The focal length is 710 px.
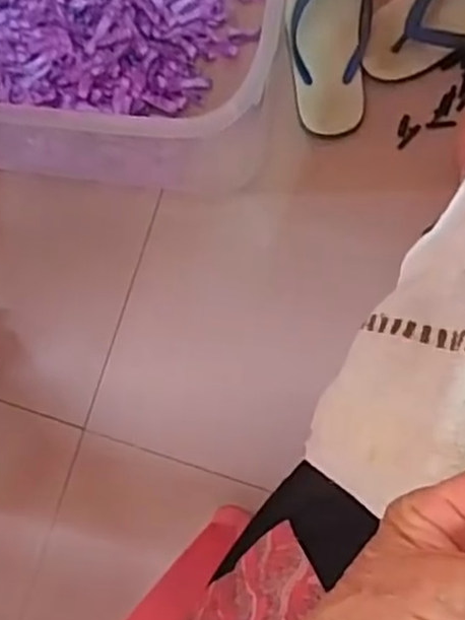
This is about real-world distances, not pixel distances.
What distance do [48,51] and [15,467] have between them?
1.593 ft

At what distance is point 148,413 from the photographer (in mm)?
851

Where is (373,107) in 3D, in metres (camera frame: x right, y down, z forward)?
(0.165, -0.231, 0.844)

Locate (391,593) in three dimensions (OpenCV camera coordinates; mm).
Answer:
(58, 104, 246)

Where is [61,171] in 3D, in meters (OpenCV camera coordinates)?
(-0.201, -0.159, 0.873)

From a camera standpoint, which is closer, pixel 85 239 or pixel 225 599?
pixel 225 599

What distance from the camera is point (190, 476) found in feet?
2.790

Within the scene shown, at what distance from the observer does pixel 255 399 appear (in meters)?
0.860

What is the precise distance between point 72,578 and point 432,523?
0.664 meters

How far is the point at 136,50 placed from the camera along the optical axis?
0.860 m

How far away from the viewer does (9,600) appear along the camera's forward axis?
813 millimetres

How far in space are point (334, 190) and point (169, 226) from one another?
201mm

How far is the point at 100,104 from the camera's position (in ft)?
2.822

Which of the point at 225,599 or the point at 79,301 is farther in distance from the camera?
the point at 79,301

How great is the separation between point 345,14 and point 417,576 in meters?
0.739

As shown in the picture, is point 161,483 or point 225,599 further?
point 161,483

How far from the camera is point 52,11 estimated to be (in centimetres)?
86.0

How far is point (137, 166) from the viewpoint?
2.803ft

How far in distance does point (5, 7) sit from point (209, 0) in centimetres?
24.2

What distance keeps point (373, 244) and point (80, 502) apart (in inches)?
18.39

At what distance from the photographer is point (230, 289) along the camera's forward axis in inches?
33.99
